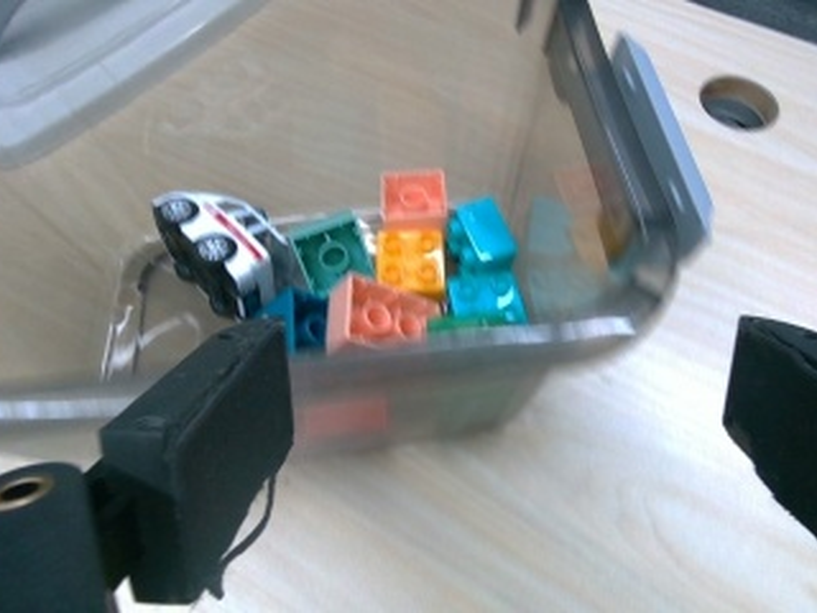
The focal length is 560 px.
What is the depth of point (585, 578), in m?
0.22
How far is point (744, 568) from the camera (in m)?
0.22
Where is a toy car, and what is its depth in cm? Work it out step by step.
Location: (225, 249)
Opposite edges: (169, 192), (272, 295)
Span in the image = √((272 - 169)² + (295 - 192)²) = 146 px
Physical span ≈ 6.3 cm
Depth = focal length × physical span / span in the image = 560 × 6.3 / 146 = 24.2 cm
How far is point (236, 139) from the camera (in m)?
0.32
